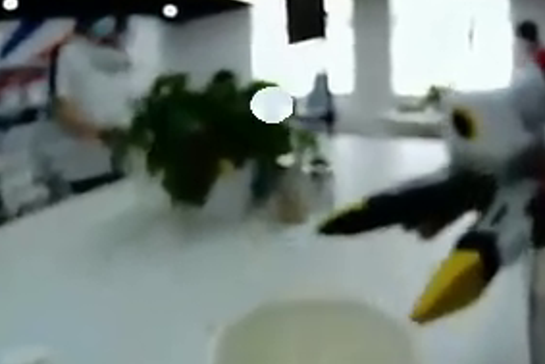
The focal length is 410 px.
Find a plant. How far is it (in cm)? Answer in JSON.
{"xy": [193, 133], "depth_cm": 66.6}
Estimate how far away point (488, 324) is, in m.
0.44
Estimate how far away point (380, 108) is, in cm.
522.8
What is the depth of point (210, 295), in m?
0.54
